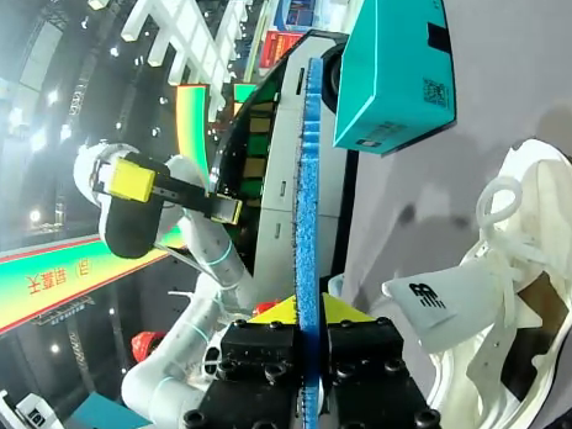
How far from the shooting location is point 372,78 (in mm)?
657

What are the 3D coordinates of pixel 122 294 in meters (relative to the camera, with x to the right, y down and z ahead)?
(-4.051, 1.978, 5.323)

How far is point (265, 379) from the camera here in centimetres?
6.6

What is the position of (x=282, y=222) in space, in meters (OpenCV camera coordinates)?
(-0.032, 0.080, 2.645)

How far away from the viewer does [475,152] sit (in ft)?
0.90

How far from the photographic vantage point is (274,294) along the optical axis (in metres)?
2.69

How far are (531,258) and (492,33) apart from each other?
0.999ft

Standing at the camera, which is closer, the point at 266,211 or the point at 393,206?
the point at 393,206

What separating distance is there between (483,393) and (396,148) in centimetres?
56.6

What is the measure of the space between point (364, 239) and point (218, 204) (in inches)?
24.20

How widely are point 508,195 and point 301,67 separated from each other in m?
2.90

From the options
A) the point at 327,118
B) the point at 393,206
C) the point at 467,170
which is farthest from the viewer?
the point at 327,118

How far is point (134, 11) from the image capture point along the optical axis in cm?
393.7

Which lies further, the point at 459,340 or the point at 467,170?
the point at 467,170

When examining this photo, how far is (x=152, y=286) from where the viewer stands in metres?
5.92

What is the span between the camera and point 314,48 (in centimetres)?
256.8

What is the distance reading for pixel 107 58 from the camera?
12.772 feet

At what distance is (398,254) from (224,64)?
6980 millimetres

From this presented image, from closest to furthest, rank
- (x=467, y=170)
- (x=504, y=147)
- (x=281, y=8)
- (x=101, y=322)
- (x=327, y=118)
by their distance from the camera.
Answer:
(x=504, y=147) → (x=467, y=170) → (x=327, y=118) → (x=101, y=322) → (x=281, y=8)

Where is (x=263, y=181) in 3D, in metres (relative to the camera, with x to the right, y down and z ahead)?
(-0.237, -0.335, 2.678)

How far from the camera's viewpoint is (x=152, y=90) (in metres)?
5.47

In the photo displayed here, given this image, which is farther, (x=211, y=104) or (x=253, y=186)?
(x=211, y=104)

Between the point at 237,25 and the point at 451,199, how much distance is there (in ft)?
25.06
